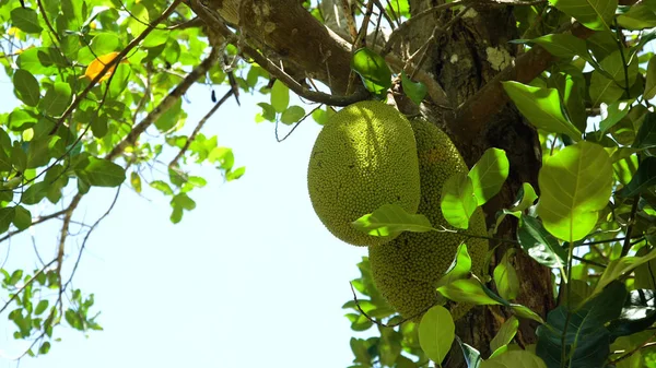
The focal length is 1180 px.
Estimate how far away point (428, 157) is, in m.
2.241
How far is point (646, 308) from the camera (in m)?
1.903
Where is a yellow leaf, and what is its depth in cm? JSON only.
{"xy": [101, 66], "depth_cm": 282.6}
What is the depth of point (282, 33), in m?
2.409
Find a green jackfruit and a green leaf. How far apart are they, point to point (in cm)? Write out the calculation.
Green jackfruit: at (432, 248), depth ≈ 218.9 cm
Green leaf: at (574, 190), depth ≈ 163.7 cm
Gap across the image ≈ 18.5 cm
Depth gap = 218.9 - 163.7 = 55.2 cm
Total distance = √(gap across the image² + depth gap²) = √(18.5² + 55.2²) = 58.2 cm
